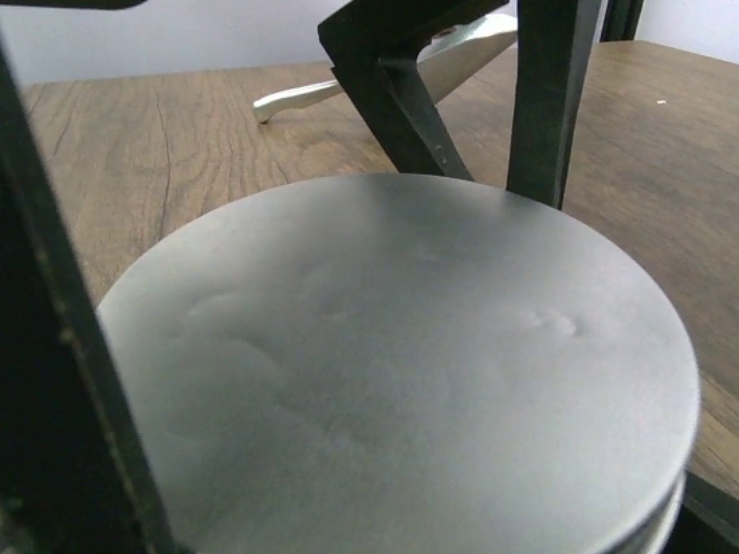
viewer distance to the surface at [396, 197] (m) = 0.103
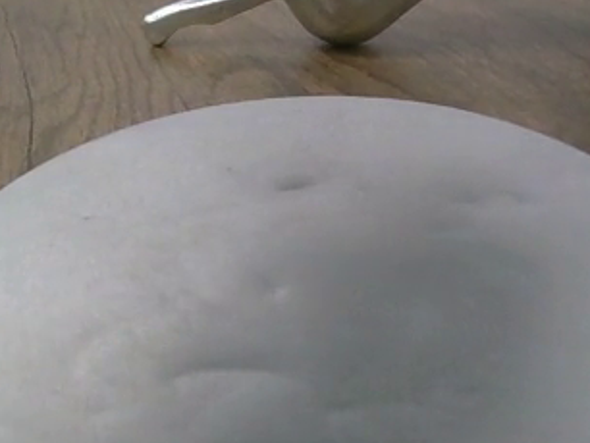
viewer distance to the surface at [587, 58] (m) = 0.348
